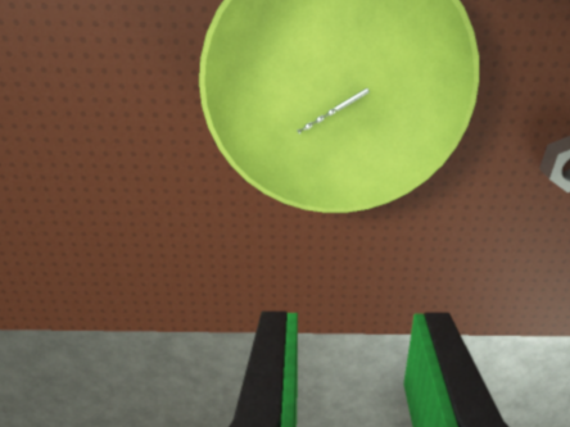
d(the surface at (78, 373), the bowl @ (328, 54)) (inches)	59.3
point-to-point distance the surface at (552, 77)–the surface at (226, 228) (inches)	9.8
distance from camera to the bowl @ (328, 54) (inches)	11.8
point-to-point distance the surface at (73, 90)–the surface at (123, 325) (inches)	8.1
the surface at (258, 330) depth estimate (inches)	3.2
the surface at (226, 228) camera distance (inches)	14.7
depth diff the surface at (123, 325) - the surface at (73, 90) (inches)	4.1
